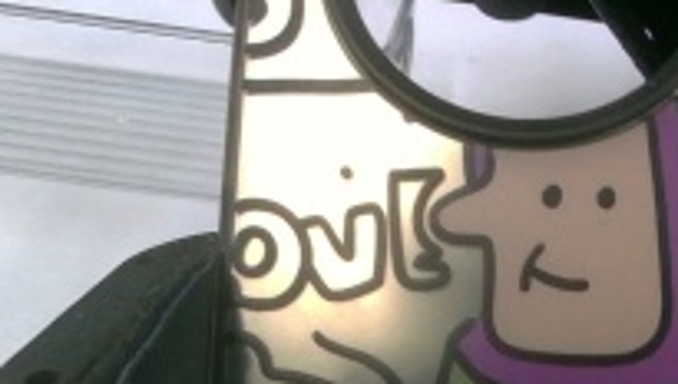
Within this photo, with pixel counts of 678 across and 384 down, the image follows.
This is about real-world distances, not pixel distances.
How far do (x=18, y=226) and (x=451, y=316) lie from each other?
0.804 feet

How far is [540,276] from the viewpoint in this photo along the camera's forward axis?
0.08 metres

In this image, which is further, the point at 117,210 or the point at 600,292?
the point at 117,210

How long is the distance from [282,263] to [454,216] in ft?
0.07

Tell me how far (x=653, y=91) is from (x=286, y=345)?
55 millimetres

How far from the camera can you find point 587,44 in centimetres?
45.7

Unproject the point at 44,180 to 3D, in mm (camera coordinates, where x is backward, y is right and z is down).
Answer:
(-312, -117, -4)

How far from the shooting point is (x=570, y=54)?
44.1 centimetres

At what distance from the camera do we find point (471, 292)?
3.23 inches

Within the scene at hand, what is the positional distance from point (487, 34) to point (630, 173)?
0.39 meters

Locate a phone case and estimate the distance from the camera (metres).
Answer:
(540,329), 0.080 metres

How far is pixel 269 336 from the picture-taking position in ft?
0.28

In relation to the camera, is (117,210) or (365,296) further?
(117,210)

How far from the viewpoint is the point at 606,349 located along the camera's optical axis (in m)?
0.08

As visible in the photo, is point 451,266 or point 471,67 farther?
point 471,67

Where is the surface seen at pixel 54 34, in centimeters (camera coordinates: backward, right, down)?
(-27.3, -9.9, -5.5)

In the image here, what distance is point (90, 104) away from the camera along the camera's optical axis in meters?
0.30

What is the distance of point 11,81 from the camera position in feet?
0.97
